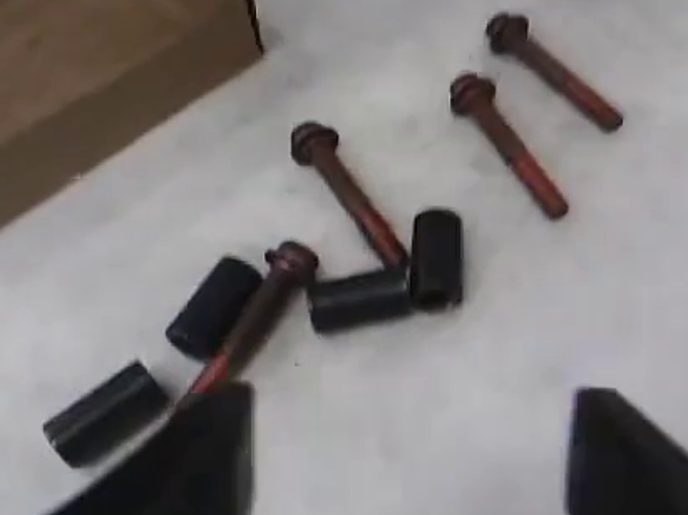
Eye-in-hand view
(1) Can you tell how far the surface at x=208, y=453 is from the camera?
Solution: 9.7 centimetres
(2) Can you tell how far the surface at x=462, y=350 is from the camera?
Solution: 26.9 centimetres
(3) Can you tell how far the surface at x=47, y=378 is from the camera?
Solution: 28.8 centimetres
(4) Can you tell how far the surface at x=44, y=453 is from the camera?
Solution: 27.2 centimetres
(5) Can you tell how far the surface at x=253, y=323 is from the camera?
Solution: 27.6 centimetres
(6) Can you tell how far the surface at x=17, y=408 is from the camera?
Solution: 28.3 centimetres
